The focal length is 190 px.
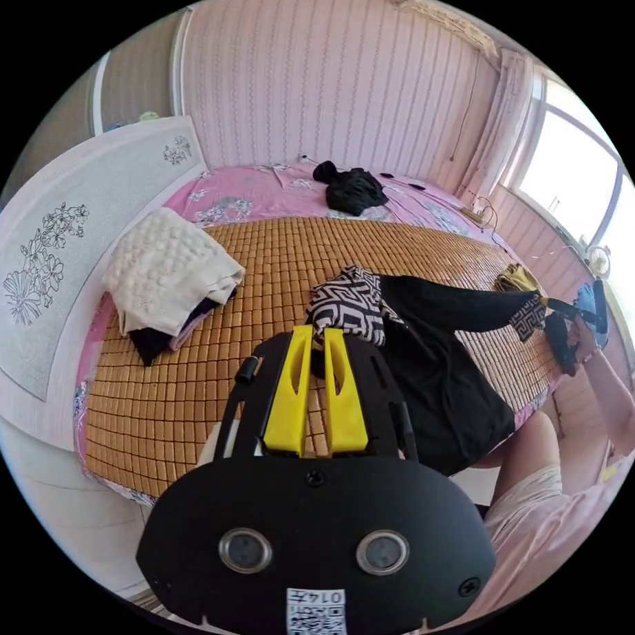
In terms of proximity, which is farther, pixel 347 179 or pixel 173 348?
pixel 347 179

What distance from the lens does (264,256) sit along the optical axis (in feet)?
1.802

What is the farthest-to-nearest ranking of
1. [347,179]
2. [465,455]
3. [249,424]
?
[347,179]
[465,455]
[249,424]

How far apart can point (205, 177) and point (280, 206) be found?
906 millimetres

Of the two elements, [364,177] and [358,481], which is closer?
[358,481]

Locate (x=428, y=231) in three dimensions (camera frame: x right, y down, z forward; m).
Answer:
(0.520, -0.410, 0.772)

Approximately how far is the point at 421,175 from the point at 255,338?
7.139 feet

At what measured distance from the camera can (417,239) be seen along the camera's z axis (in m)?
0.702

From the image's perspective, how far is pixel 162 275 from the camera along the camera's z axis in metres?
0.309

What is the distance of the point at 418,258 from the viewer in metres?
0.621

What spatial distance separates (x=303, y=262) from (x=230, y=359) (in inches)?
12.86

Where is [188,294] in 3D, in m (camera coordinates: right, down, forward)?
(-0.251, -0.048, 0.330)

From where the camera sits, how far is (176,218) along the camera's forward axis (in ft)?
1.157

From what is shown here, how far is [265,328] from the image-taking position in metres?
0.407

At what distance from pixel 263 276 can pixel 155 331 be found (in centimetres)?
29.4

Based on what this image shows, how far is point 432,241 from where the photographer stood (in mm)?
716

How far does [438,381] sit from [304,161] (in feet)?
5.727

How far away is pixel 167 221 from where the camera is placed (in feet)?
1.106

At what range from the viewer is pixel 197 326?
0.397 metres

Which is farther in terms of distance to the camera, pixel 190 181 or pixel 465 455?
pixel 190 181

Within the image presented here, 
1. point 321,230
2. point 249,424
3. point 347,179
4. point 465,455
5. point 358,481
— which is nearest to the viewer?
point 358,481

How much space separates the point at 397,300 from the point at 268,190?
876 millimetres

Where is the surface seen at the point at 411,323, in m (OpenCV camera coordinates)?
(0.223, 0.012, 0.430)
